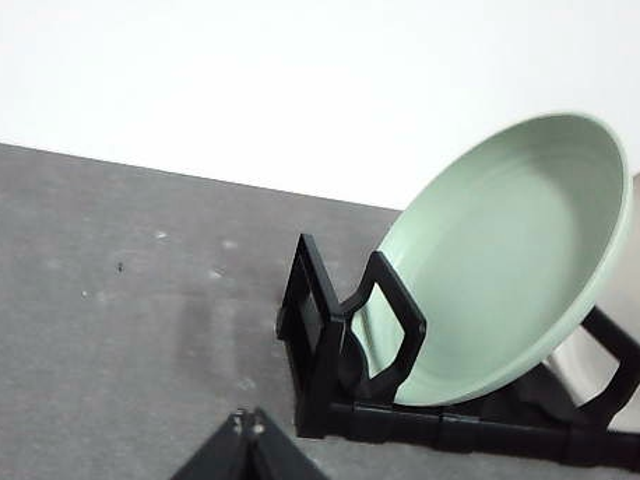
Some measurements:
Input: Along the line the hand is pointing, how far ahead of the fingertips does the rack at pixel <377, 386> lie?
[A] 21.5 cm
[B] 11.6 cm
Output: [A] 21.5 cm
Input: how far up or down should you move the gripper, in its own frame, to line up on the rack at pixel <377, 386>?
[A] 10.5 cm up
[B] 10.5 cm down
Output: [B] 10.5 cm down
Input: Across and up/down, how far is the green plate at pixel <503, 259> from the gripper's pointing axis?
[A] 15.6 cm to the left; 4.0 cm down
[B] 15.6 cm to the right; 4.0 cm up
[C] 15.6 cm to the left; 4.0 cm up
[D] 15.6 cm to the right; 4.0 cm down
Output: [D] 15.6 cm to the right; 4.0 cm down
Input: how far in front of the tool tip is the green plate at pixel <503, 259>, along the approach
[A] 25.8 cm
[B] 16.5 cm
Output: [A] 25.8 cm
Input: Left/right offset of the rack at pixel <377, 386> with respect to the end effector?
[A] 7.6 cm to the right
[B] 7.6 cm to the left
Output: [A] 7.6 cm to the right
